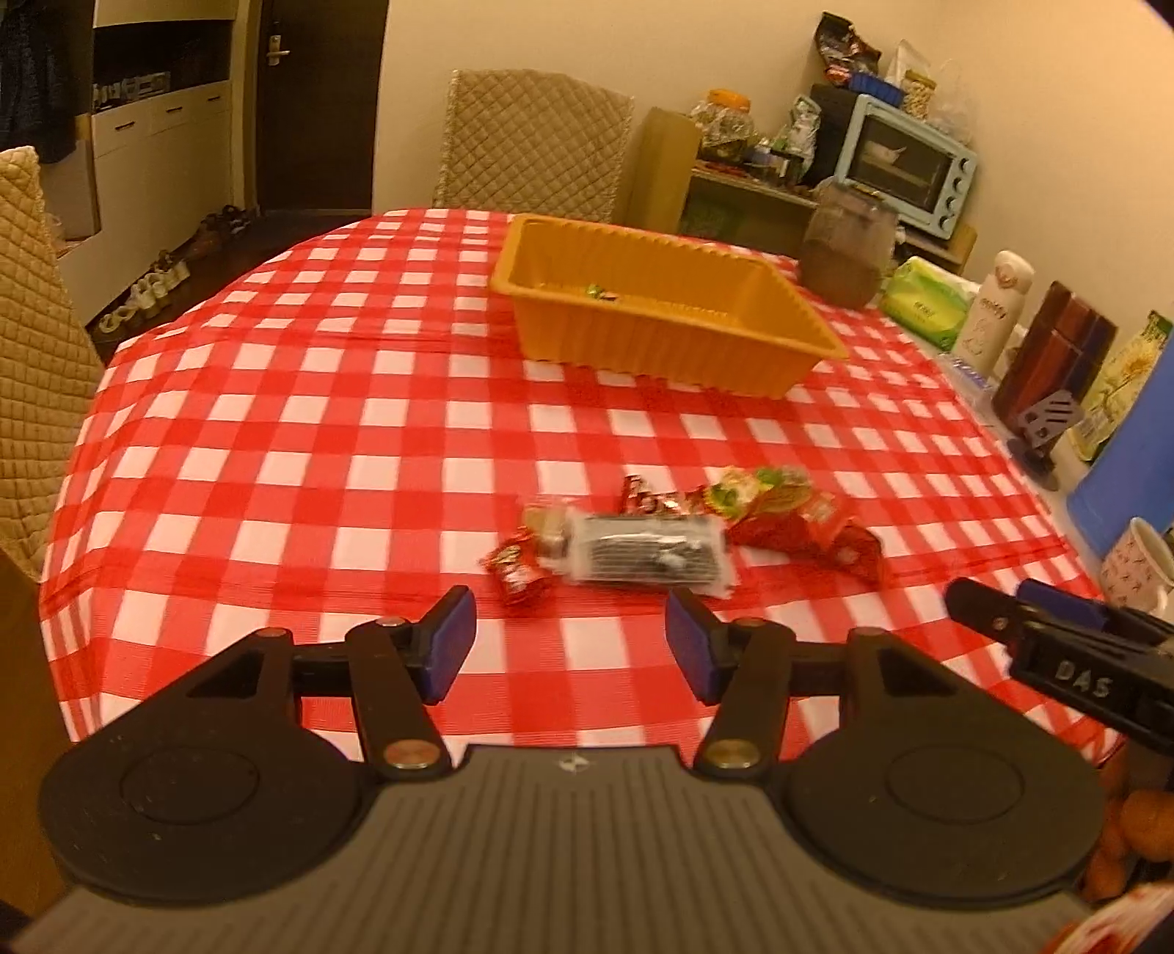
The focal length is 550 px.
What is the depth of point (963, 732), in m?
0.053
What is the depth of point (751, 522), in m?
0.299
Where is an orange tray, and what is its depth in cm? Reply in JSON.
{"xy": [666, 296], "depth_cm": 54.0}
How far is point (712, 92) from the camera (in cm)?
114.3
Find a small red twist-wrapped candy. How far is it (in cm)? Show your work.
Pixel: (519, 577)
Edge pixels: (503, 541), (535, 600)
Span in the image = √((535 − 503)² + (600 − 541)²) = 67 px
Physical span ≈ 3.2 cm
Depth = focal length × physical span ÷ span in the image = 550 × 3.2 ÷ 67 = 26.3 cm
